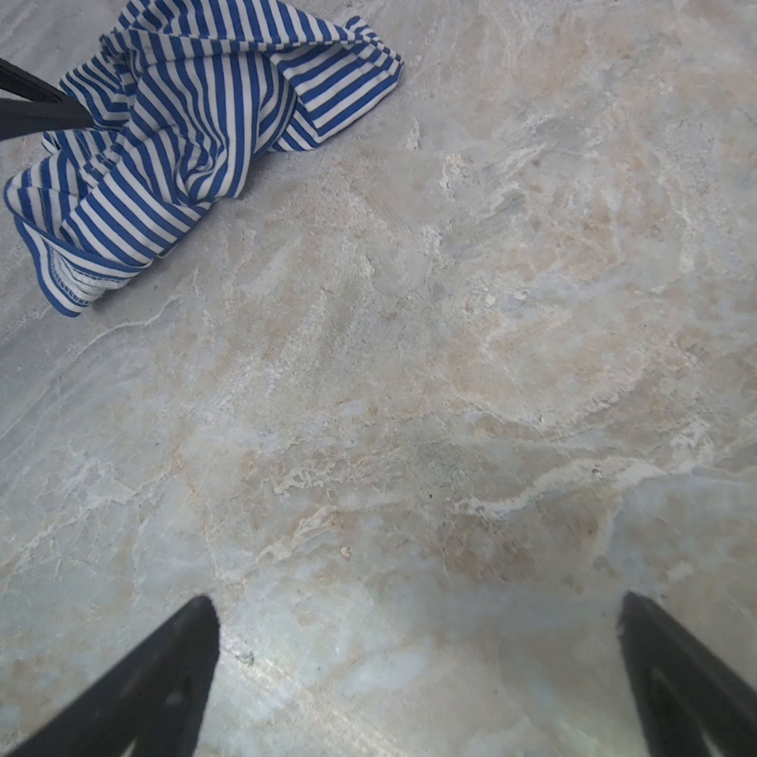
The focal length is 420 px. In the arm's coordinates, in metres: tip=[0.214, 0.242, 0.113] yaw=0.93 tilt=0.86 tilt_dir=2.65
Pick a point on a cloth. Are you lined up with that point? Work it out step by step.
Cloth: pixel (214, 82)
Spot straight below the gripper: (457, 587)
Offset right in the image ≈ -0.131 m
Offset up in the image ≈ 0.256 m
Image right, in the arm's axes = (cos(yaw), sin(yaw)) = (cos(0.93), sin(0.93)) = (0.598, 0.802)
Image up, in the arm's axes = (-sin(yaw), cos(yaw)) = (-0.802, 0.598)
Move = offset right * image right + offset up * image up = -0.131 * (0.598, 0.802) + 0.256 * (-0.802, 0.598) = (-0.284, 0.048) m
New position = tip + move = (0.214, 0.242) + (-0.284, 0.048) = (-0.070, 0.290) m
Distance to move = sqrt((-0.284)^2 + 0.048^2) = 0.288 m
Lined up (within 0.02 m)? 0.288 >= 0.02, so no
